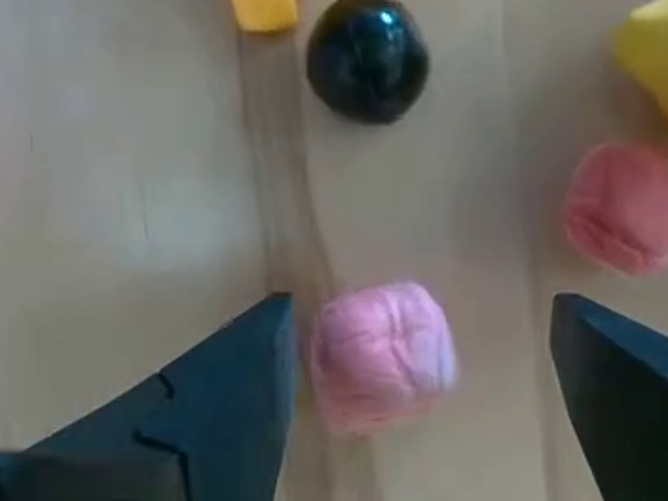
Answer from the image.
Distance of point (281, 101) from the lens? Around 128 millimetres.
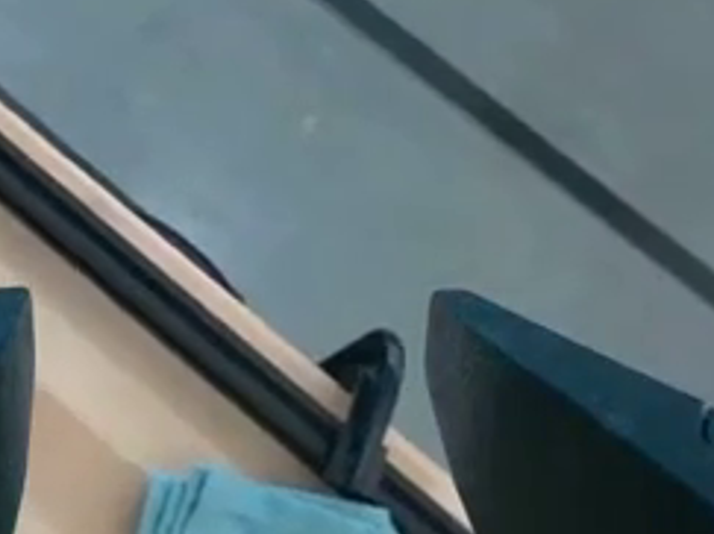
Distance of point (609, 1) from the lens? Around 2191 millimetres.
